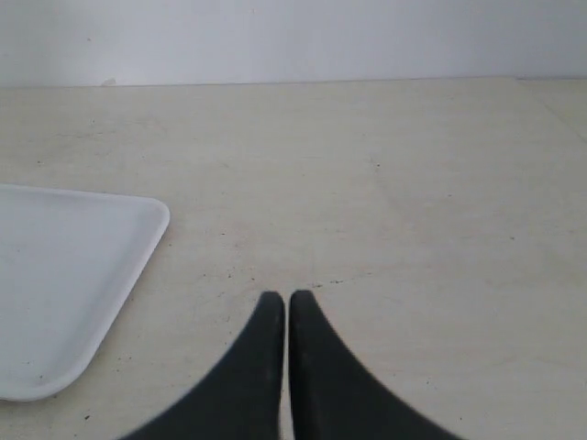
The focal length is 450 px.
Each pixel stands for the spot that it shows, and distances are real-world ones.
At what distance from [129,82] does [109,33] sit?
69 mm

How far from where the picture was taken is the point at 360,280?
346 millimetres

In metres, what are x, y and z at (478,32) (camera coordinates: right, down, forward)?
(0.254, -0.230, 0.625)

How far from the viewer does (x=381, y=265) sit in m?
0.36

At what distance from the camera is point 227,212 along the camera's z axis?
414mm

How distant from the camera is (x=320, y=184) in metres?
0.45

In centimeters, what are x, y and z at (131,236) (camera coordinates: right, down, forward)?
(-13.7, 3.1, 38.5)

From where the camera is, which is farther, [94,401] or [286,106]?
[286,106]

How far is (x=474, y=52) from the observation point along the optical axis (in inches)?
25.30

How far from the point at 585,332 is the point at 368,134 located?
0.978ft

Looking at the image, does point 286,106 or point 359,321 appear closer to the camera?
point 359,321

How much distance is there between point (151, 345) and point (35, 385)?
70mm

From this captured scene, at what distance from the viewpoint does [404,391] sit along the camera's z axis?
0.905 ft

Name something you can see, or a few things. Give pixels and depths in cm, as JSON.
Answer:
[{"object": "tray", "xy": [64, 276], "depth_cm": 35.0}]

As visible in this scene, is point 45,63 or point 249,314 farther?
point 45,63

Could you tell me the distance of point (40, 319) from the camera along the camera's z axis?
0.32 m

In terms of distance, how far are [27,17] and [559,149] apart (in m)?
0.67

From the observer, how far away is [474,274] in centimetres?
35.2
